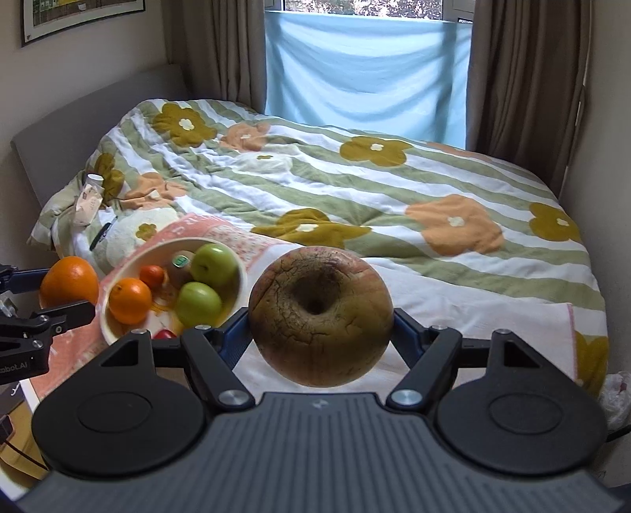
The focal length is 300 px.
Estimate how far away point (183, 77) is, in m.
1.431
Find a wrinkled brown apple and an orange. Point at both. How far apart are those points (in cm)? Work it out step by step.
Wrinkled brown apple: pixel (320, 309), depth: about 11.4 cm
Orange: pixel (130, 296), depth: about 28.6 cm
Difference across the image: about 22.2 cm
Depth difference = 28.6 - 11.4 = 17.2 cm
Distance = sqrt(difference across the image^2 + depth difference^2) = sqrt(22.2^2 + 17.2^2) = 28.1 cm
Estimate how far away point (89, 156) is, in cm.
98.1
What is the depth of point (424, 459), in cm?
3.9
